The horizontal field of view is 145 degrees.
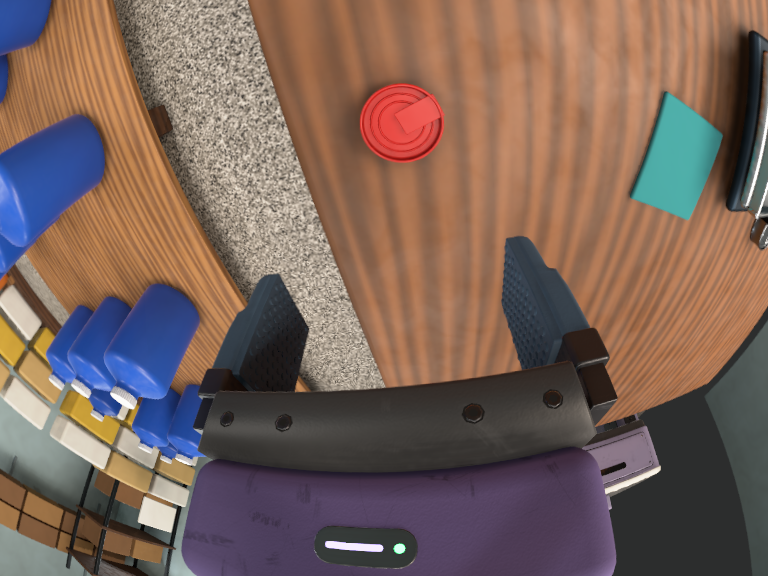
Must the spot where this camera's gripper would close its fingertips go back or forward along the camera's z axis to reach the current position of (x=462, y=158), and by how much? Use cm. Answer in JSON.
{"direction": "forward", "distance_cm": 4.2}

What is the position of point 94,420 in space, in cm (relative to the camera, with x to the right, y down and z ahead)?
(-286.9, 131.3, 182.6)

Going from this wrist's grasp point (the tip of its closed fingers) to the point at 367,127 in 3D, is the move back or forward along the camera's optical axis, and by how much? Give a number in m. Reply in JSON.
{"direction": "forward", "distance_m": 0.021}

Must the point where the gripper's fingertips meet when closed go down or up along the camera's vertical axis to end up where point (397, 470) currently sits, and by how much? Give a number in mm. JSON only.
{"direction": "down", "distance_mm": 36}

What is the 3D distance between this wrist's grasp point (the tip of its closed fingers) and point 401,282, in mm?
112

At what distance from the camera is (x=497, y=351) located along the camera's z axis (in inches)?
11.90

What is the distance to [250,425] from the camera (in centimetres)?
6.5

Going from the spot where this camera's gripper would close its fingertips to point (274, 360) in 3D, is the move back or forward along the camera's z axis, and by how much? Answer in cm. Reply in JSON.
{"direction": "back", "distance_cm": 1.9}

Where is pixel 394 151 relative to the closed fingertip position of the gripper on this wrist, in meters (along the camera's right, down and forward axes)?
(0.001, -0.078, 0.030)

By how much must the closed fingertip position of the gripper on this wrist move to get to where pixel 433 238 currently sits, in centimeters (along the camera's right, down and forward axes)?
(3.1, -3.6, 8.3)

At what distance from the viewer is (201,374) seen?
162.1cm

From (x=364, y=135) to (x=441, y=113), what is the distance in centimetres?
4.4

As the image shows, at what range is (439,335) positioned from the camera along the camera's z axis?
11.24 inches

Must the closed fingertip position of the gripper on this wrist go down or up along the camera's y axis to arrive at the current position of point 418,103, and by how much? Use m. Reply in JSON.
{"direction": "up", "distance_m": 0.098}

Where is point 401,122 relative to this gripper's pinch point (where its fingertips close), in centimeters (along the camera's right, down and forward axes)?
(0.5, -9.0, 1.6)

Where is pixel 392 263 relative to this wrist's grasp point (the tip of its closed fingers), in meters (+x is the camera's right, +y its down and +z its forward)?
(0.002, -0.019, 0.099)

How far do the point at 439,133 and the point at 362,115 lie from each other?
4.3 centimetres

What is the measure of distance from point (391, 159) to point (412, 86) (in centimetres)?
4.4

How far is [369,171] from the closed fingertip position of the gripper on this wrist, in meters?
0.091

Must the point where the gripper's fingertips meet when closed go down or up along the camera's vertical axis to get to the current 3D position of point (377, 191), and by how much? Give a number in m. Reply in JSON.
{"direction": "up", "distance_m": 0.063}
